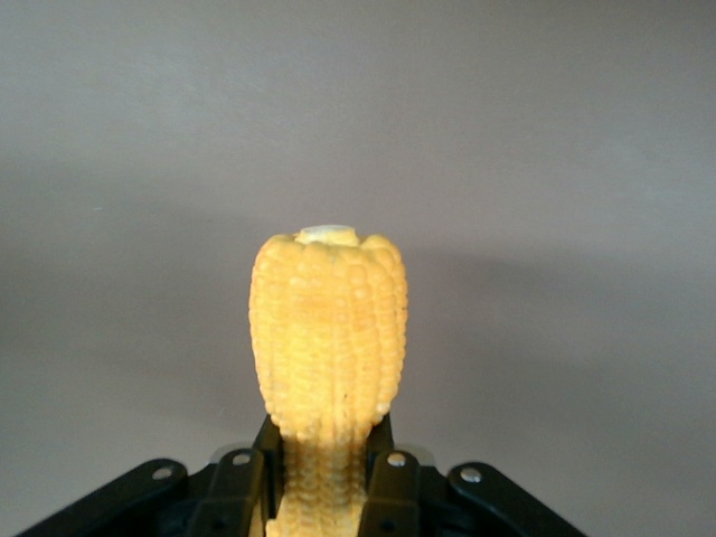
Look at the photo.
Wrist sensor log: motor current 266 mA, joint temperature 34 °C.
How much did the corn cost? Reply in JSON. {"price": null, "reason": "can't tell from a photo"}
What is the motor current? 266 mA
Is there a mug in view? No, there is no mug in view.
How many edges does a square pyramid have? A square pyramid has eight edges.
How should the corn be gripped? Hold it firmly but gently around the middle so the kernels aren't crushed.
Please estimate how far point (9, 157) lies from the cob located at (327, 336). Around 30.9 centimetres.
